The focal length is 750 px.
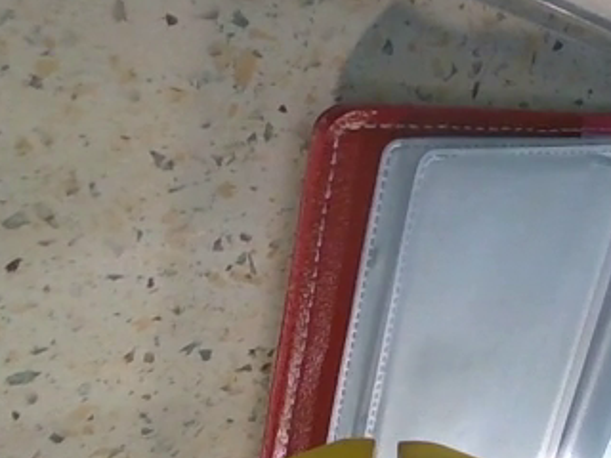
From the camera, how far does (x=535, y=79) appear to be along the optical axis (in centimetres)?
13.6

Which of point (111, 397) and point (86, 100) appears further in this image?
point (111, 397)

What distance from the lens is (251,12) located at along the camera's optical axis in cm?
10.9

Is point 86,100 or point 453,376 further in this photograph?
point 453,376

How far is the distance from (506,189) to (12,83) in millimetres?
82

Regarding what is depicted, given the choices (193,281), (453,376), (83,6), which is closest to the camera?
(83,6)

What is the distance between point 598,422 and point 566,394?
0.02 metres

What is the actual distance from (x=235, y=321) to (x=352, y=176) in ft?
0.11

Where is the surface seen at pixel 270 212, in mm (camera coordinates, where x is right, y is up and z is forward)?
(-6, 3, 126)

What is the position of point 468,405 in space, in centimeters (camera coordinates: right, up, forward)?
(3.5, -3.7, 15.5)

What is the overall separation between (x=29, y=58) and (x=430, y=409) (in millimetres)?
99

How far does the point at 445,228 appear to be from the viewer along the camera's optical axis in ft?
0.43

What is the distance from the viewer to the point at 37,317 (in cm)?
11.7

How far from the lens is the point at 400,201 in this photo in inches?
4.93

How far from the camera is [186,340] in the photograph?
130 millimetres

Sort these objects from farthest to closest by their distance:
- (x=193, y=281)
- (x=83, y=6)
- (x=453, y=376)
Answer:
(x=453, y=376), (x=193, y=281), (x=83, y=6)

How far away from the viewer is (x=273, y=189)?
124 millimetres

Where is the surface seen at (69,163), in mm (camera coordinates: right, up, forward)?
(-33, 9, 108)

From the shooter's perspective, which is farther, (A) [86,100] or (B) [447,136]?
(B) [447,136]

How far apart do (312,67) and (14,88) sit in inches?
1.69

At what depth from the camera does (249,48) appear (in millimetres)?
111

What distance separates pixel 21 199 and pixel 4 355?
0.03 meters

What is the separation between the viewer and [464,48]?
12.7cm
